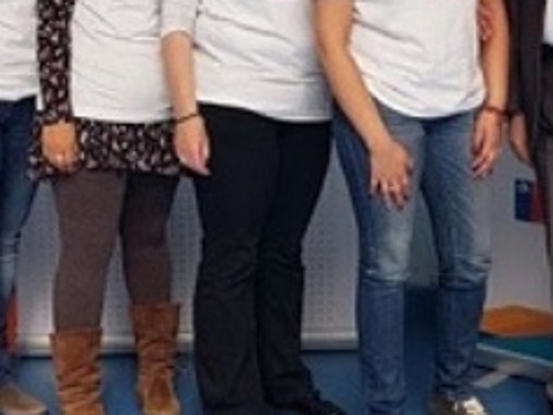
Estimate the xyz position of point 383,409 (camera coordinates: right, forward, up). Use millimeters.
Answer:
(232, 3005, -439)

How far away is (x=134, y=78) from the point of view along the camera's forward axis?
112 inches

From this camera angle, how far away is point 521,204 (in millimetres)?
3531

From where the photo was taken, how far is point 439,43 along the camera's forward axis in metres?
2.75

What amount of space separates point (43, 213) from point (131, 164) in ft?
2.55

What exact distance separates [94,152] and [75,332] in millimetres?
452

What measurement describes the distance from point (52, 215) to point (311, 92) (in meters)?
1.08

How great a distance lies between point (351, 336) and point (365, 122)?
1.15 meters

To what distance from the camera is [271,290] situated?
10.5 ft

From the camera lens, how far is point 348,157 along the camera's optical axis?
9.33ft

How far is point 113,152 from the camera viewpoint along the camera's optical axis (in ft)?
9.53

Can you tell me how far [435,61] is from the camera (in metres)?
2.75

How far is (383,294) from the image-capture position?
292 cm

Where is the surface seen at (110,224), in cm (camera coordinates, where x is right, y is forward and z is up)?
(-37, 301, -4)

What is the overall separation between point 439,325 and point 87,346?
2.65 ft

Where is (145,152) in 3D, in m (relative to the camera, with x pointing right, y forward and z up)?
(-0.29, 2.92, 0.12)

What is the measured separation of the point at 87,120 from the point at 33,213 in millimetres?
790

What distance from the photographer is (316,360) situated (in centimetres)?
369
